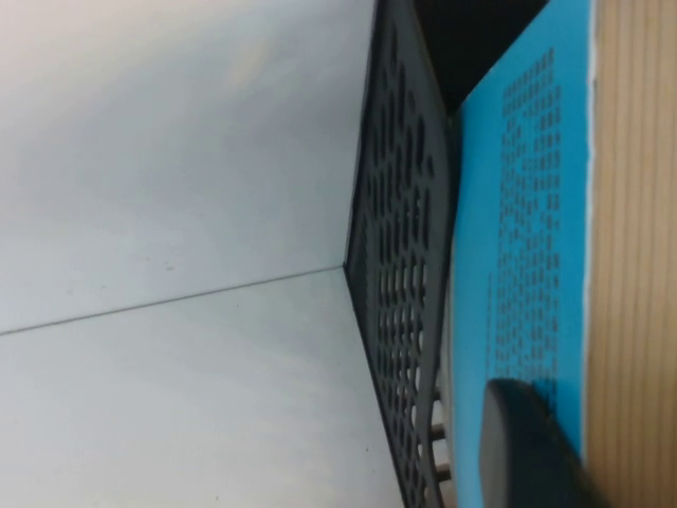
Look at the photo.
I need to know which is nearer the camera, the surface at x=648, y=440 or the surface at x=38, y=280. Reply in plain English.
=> That would be the surface at x=648, y=440.
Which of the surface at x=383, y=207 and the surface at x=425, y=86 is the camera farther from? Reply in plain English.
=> The surface at x=383, y=207 is deeper.
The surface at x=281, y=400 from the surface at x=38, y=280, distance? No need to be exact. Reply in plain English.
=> About 17 centimeters, straight-line.
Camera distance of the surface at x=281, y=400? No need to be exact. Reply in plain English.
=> 44 centimeters.
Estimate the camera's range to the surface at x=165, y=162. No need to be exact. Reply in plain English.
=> Roughly 31 centimeters.
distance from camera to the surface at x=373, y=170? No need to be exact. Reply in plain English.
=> The surface at x=373, y=170 sits about 30 centimeters away.
